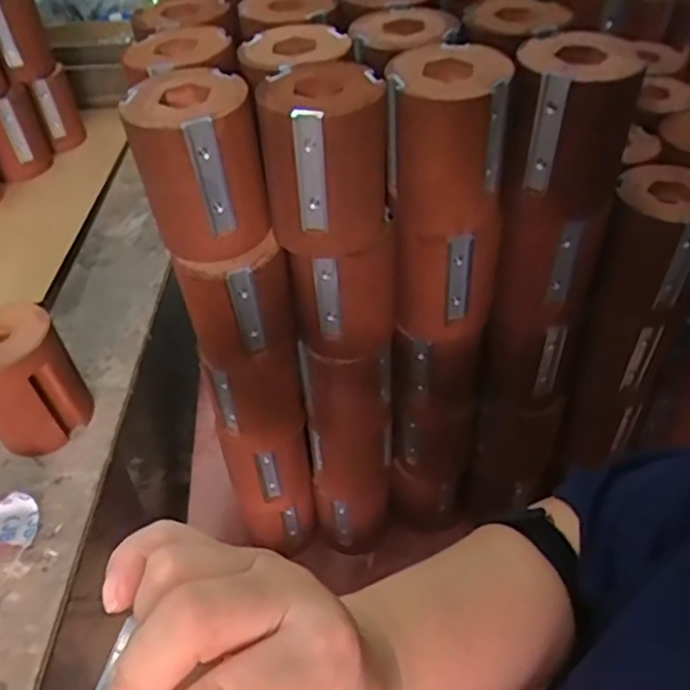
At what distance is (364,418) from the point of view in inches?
22.36

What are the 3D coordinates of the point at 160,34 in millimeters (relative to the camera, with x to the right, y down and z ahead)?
(-136, -229, 484)

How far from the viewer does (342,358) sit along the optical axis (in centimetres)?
50.8

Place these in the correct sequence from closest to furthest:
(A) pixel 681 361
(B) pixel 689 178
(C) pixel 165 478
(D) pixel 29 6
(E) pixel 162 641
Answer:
1. (E) pixel 162 641
2. (B) pixel 689 178
3. (A) pixel 681 361
4. (D) pixel 29 6
5. (C) pixel 165 478

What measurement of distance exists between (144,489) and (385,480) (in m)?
0.75

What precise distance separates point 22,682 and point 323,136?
38.2 cm

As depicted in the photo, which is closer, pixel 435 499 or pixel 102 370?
pixel 102 370

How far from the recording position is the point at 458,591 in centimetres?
29.3

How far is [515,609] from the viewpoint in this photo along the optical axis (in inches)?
11.42

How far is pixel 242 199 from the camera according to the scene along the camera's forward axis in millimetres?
427

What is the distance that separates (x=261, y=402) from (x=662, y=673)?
35.7 cm

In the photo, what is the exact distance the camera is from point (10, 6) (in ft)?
2.56

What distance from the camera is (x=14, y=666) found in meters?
0.42

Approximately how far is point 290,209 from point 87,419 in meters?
0.27

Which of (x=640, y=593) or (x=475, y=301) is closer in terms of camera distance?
(x=640, y=593)

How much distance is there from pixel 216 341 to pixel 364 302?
113 mm

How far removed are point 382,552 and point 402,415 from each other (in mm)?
180

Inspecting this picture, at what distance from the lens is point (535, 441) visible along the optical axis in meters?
0.61

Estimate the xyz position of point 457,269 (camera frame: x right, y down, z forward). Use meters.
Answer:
(0.081, -0.055, 0.472)

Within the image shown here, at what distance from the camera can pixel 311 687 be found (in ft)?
0.59

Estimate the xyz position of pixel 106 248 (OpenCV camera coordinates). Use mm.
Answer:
(-270, -110, 745)

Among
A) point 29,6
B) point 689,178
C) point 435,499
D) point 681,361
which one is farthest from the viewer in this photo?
point 29,6

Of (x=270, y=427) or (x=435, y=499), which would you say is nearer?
(x=270, y=427)
